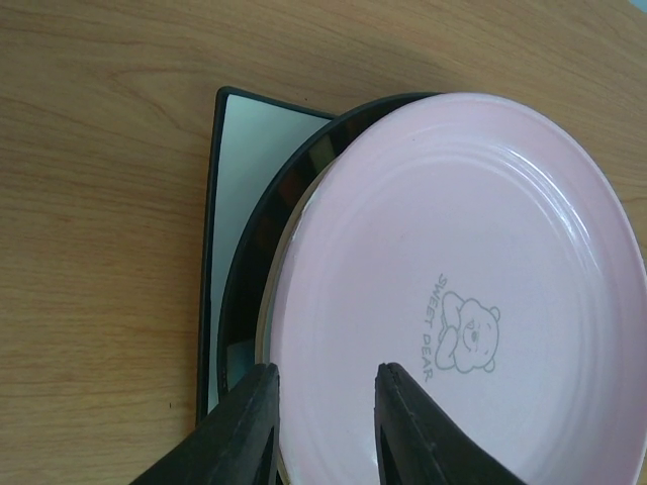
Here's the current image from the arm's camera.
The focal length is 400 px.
[request] dark-rimmed plate visible?
[reply] Yes.
[request] distance camera the point at (250, 210)
Measure in centimeters. A rough figure will do. Say it as you would aloud.
[reply] Sixteen centimetres.
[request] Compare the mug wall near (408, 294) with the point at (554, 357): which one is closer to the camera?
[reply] No mug wall in this image.
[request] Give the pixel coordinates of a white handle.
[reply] No white handle in this image.
[request] Tell me the distance from the camera to the point at (541, 175). Measure in centimeters. A rough figure will do. Say it as you would aloud.
[reply] Nineteen centimetres.
